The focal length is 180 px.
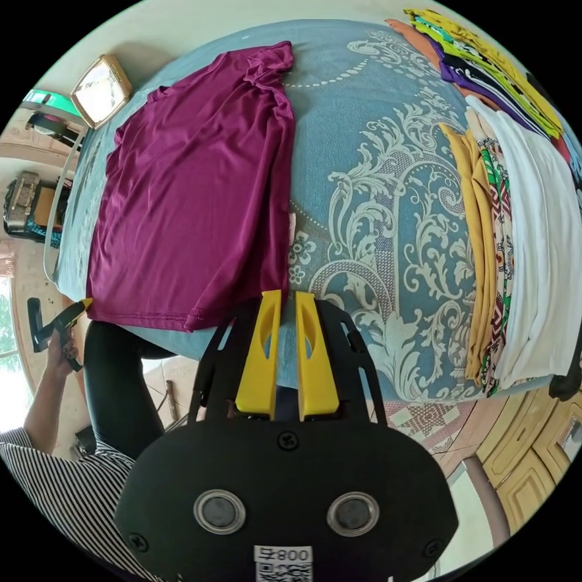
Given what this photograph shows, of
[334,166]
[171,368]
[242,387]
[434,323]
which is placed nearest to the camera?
[242,387]

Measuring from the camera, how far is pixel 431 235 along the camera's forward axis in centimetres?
17.4

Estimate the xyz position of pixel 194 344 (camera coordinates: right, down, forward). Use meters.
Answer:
(-0.141, 0.077, 0.241)

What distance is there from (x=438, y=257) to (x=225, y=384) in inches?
9.36

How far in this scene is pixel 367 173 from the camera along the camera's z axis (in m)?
0.190

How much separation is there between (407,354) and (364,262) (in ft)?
0.381

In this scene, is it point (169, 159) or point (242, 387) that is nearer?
point (242, 387)

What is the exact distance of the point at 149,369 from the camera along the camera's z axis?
1108 mm

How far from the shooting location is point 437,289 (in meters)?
0.172

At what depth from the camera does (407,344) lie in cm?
17.9

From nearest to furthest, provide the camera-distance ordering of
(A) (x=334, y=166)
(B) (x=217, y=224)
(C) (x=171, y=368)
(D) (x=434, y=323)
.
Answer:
1. (D) (x=434, y=323)
2. (A) (x=334, y=166)
3. (B) (x=217, y=224)
4. (C) (x=171, y=368)

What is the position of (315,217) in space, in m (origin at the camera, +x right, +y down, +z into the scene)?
(0.029, -0.086, 0.207)

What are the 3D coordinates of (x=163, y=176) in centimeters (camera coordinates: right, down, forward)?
(-23.9, -21.8, 26.2)

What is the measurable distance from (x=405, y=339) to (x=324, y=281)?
0.375ft

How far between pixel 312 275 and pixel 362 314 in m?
0.071

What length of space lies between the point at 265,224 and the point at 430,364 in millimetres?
262

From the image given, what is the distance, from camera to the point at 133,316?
10.89 inches

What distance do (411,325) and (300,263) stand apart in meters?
0.146

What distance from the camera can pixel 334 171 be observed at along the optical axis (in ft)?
0.653

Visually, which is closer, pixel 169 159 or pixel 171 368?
pixel 169 159

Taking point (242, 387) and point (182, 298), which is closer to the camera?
point (242, 387)

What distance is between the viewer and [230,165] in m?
0.227

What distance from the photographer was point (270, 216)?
207 mm
